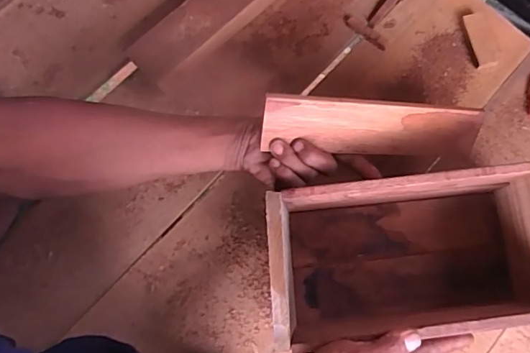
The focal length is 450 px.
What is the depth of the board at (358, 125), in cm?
50.1
